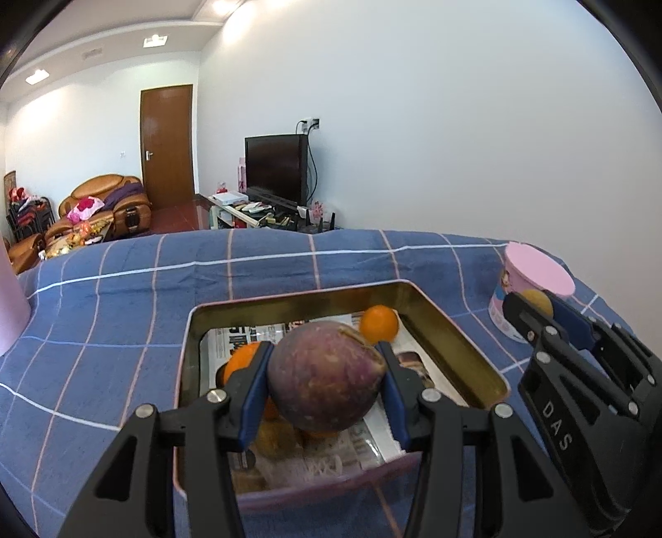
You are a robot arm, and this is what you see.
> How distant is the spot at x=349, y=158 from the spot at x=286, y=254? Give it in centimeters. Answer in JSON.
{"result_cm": 120.5}
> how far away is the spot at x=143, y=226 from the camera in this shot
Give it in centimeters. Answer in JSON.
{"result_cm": 247.7}
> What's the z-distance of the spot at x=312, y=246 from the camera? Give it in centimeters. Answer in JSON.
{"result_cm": 26.9}
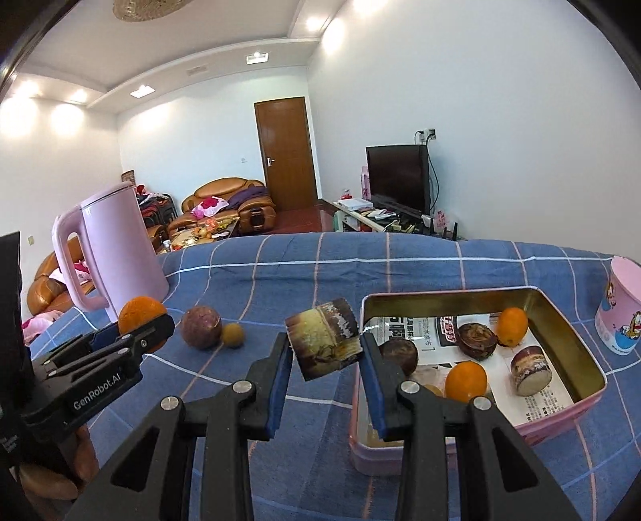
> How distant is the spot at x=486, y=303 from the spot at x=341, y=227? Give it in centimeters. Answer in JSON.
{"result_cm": 229.5}
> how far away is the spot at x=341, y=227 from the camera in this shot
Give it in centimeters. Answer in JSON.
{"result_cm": 245.1}
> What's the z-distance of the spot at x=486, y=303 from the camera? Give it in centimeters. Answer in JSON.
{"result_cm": 21.6}
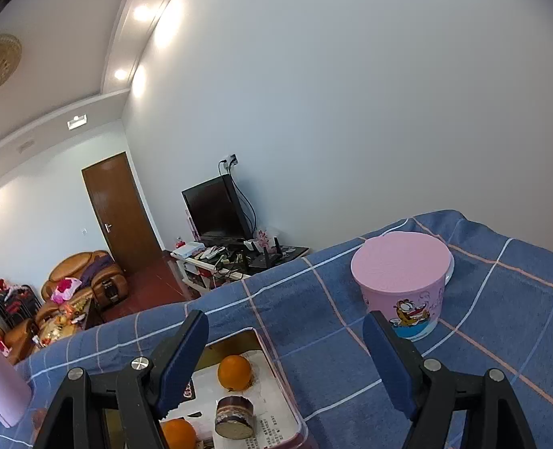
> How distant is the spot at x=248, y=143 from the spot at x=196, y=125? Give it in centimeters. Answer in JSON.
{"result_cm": 66.9}
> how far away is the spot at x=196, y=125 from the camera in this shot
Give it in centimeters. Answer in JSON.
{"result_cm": 181.0}
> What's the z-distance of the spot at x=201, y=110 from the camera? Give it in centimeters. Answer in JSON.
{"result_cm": 167.8}
